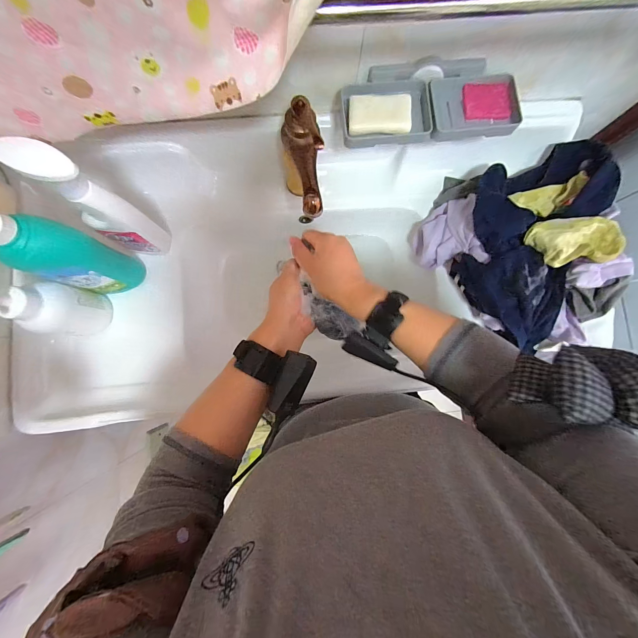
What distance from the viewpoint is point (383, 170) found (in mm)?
595

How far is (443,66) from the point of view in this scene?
1.430 feet

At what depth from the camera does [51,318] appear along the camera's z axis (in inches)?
17.11

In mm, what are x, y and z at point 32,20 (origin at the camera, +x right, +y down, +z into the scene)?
(-232, -242, 238)

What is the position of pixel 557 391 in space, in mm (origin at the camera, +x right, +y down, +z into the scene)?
(161, 49, 198)

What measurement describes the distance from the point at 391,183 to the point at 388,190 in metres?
0.015

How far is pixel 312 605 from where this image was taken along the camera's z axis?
0.160m

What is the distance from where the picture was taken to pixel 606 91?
20.76 inches

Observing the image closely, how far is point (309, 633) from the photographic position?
15.0 centimetres

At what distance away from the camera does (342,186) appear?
0.624 m

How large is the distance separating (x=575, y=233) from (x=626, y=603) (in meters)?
0.518

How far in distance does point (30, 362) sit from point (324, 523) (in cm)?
58.6

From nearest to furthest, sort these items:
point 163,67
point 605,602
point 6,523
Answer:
point 605,602 < point 163,67 < point 6,523

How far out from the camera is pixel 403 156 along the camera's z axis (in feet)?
1.879

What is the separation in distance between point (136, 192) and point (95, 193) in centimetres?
18.6

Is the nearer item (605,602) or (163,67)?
(605,602)

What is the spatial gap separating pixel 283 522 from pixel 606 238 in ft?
2.105

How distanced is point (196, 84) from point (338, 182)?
36.5 cm

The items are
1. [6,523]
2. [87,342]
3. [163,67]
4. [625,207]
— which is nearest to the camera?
[163,67]

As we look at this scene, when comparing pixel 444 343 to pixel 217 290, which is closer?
pixel 444 343

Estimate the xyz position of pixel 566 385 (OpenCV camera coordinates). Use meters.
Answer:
(0.167, 0.045, 0.197)

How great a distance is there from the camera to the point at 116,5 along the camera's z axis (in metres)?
0.230
